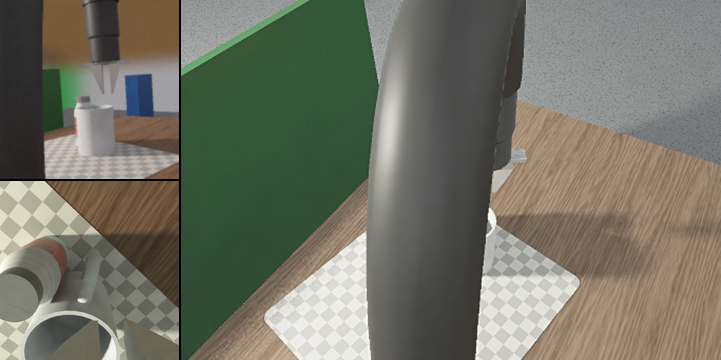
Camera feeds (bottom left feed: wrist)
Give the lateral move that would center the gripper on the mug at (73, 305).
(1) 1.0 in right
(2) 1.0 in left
2

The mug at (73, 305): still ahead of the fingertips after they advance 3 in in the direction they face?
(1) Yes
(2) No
2

